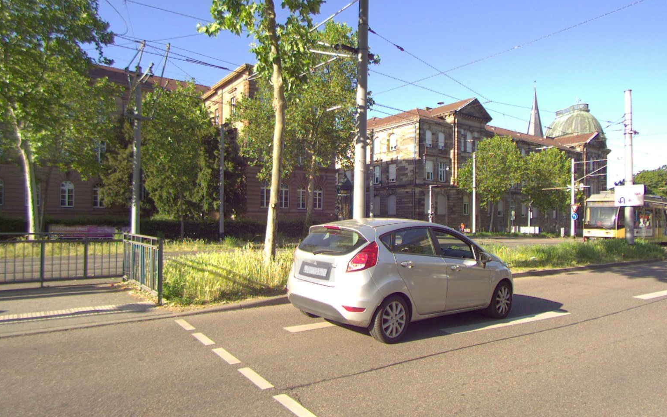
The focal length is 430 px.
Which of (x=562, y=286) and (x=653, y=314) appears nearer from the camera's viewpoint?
(x=653, y=314)

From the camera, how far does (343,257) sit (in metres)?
4.78

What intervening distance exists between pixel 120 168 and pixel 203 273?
4073 centimetres

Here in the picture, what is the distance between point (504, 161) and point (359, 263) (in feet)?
177

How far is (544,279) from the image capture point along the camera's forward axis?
10705 mm

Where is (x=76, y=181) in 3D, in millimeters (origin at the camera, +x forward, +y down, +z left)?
(45658, -2857, 28089)

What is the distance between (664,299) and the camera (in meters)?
8.46

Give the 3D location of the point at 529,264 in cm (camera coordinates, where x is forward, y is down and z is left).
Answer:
(1326, 164, -599)

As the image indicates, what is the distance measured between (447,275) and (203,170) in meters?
34.5

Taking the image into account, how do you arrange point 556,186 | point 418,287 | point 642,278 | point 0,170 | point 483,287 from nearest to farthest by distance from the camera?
point 418,287 < point 483,287 < point 642,278 < point 0,170 < point 556,186

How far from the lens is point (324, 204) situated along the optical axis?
4836 cm

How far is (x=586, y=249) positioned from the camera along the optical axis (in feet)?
53.3

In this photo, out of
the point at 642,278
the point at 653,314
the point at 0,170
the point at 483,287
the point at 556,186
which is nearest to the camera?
the point at 483,287

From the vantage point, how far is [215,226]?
30.2 metres

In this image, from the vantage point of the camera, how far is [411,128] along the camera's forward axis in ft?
197

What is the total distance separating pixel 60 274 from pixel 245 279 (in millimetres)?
4845

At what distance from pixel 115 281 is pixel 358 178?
5.65 m

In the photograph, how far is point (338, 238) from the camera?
4.74 m

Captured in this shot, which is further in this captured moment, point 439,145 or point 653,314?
point 439,145

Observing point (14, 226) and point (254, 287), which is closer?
point (254, 287)

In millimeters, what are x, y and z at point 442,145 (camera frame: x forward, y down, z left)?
(62902, -8842, -15738)

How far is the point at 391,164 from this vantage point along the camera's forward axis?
63.4m

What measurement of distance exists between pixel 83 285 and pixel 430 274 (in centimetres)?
634
